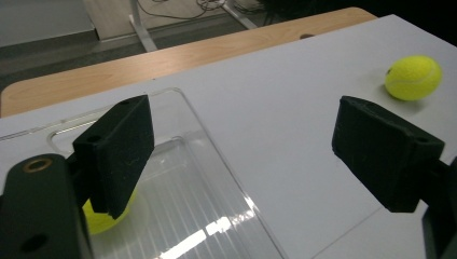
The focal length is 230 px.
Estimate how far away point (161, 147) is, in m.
0.271
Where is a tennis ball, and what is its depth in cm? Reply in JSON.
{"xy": [414, 72], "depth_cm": 32.4}
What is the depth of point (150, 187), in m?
0.240
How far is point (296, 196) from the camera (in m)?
0.247
